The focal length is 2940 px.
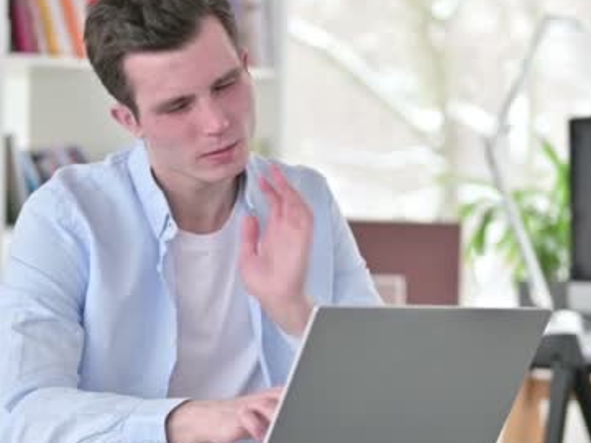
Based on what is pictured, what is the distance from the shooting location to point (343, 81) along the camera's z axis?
9.20 m

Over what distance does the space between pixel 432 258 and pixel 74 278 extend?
397 cm

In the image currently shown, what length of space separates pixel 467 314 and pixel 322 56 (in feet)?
20.9

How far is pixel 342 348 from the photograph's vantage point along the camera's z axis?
107 inches

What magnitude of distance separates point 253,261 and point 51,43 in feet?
10.7

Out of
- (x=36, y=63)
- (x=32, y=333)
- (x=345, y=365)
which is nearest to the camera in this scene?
(x=345, y=365)

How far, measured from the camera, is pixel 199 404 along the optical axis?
10.1ft

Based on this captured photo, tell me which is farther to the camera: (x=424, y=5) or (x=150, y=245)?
(x=424, y=5)

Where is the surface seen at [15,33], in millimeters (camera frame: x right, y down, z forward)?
(-625, -420, 6569)

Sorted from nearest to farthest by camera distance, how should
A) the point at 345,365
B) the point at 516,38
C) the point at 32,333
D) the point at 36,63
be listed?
1. the point at 345,365
2. the point at 32,333
3. the point at 36,63
4. the point at 516,38

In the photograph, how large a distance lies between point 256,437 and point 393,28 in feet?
20.9

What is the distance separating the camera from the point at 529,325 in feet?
9.73

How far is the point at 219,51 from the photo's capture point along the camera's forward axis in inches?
138

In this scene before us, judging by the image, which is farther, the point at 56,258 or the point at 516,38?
the point at 516,38

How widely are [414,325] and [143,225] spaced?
85 centimetres

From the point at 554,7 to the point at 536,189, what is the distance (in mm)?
604

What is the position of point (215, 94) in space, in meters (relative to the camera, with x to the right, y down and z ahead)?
(-0.09, -0.15, 3.47)

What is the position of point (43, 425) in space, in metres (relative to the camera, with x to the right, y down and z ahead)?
(-0.27, 0.22, 3.20)

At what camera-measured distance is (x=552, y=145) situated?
8747 mm

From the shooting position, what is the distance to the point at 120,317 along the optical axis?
352 centimetres

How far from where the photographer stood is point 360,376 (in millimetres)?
2788

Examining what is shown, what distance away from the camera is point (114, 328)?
3510mm

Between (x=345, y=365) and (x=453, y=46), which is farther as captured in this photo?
(x=453, y=46)
